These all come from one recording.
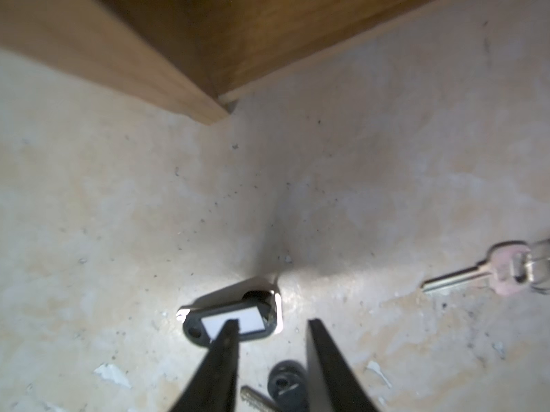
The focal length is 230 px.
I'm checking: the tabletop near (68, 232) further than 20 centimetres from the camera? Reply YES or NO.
NO
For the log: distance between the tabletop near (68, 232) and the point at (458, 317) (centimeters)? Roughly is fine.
20 centimetres
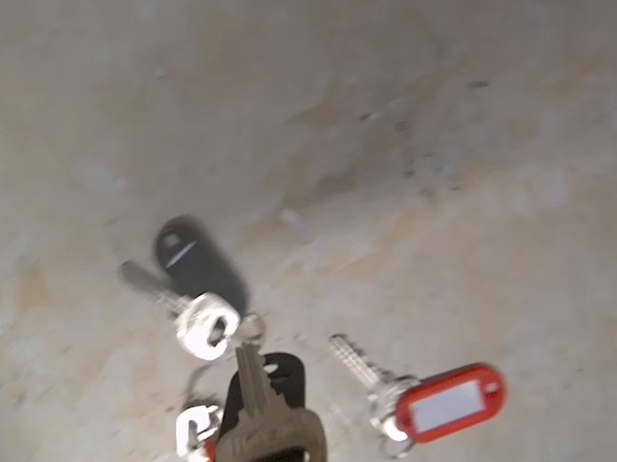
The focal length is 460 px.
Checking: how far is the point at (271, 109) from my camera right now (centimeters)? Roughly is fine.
19 centimetres
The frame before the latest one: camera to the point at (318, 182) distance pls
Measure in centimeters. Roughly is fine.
11 centimetres
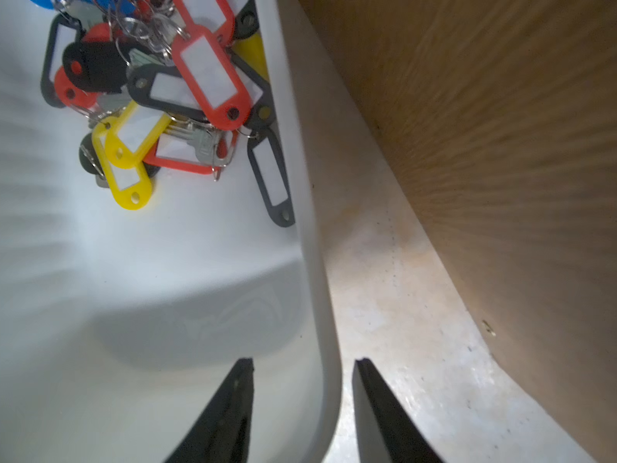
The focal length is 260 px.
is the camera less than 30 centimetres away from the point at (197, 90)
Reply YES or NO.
YES
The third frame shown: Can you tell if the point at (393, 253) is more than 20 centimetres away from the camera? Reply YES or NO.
NO
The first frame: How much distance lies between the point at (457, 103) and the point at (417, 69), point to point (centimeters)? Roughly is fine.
2 centimetres
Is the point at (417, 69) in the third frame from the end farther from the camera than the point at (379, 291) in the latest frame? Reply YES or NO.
NO
